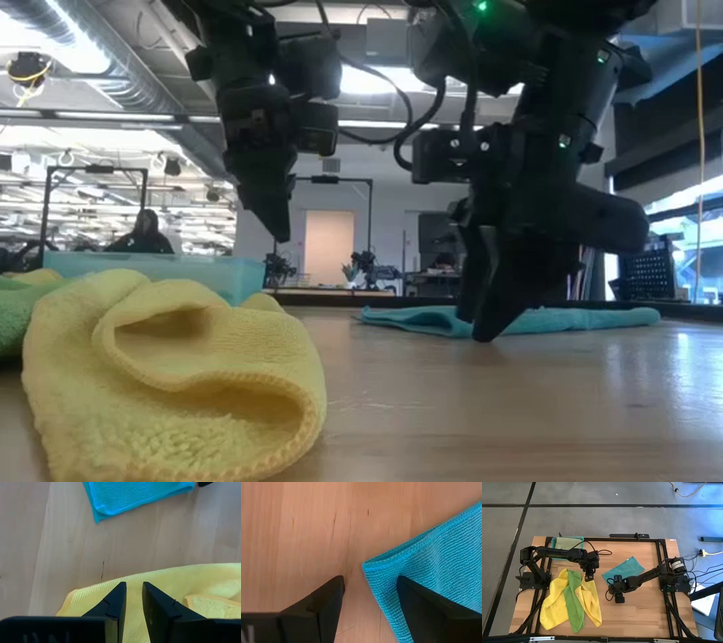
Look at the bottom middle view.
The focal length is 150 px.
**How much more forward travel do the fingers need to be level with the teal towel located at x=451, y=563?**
0.009 m

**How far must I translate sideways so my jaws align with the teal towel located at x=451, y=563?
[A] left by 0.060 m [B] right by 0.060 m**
B

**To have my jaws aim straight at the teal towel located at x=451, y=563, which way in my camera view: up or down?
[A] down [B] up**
B

